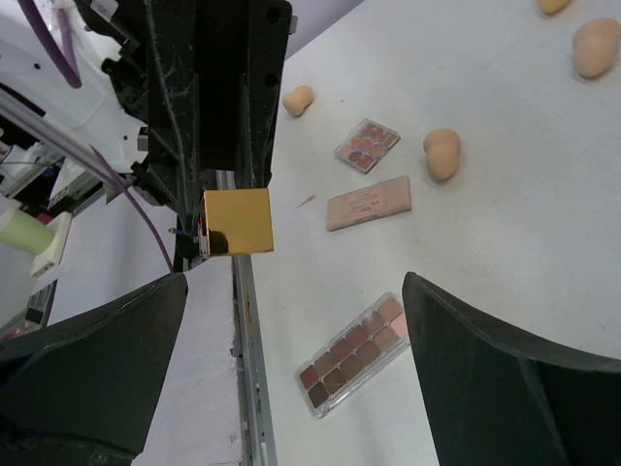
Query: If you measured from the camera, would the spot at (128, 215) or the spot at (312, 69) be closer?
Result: The spot at (312, 69).
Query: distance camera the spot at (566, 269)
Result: 307mm.
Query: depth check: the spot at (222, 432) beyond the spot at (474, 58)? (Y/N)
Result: N.
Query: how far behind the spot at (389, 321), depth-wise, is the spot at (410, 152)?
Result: 98mm.
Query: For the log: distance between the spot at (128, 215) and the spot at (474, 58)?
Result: 718mm.
